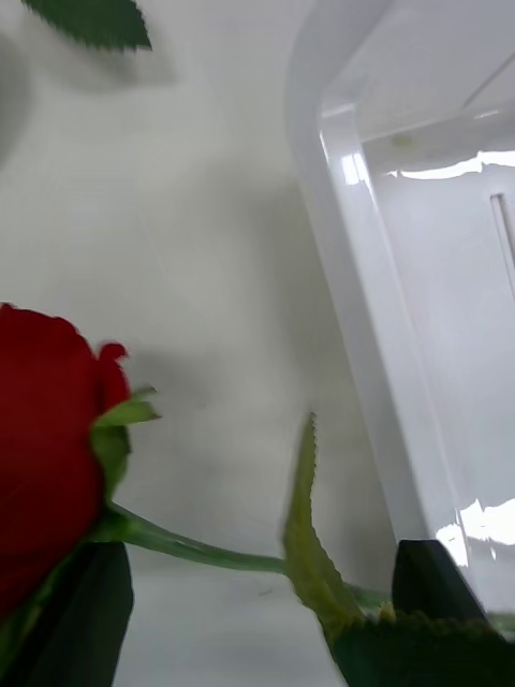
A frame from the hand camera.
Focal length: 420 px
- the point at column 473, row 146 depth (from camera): 162 mm.
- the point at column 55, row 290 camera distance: 154 mm.
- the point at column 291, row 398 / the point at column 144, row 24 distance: 145 mm.
